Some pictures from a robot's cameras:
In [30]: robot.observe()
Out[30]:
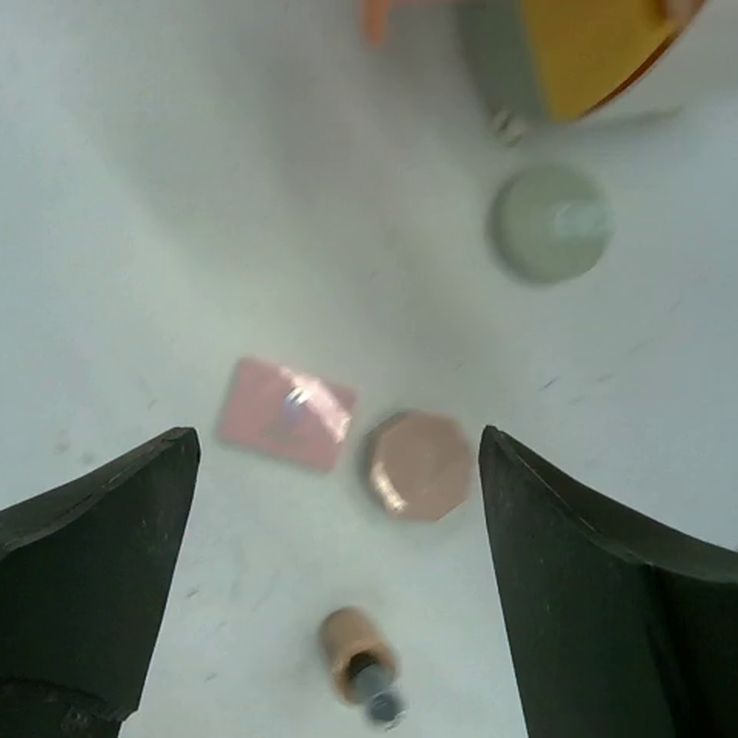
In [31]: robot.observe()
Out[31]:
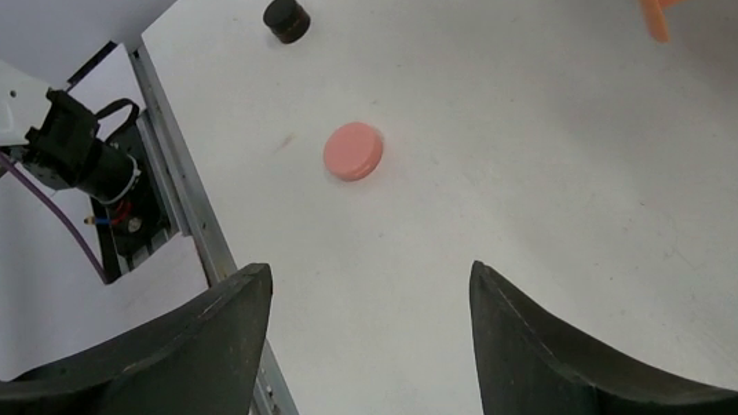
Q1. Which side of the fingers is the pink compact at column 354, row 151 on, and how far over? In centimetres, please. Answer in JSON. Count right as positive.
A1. {"right_cm": -3.0}

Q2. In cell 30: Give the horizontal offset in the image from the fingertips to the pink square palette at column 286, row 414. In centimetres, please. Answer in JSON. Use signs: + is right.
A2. {"right_cm": -4.1}

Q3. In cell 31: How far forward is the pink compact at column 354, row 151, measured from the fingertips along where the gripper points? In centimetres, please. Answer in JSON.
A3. {"value_cm": 27.6}

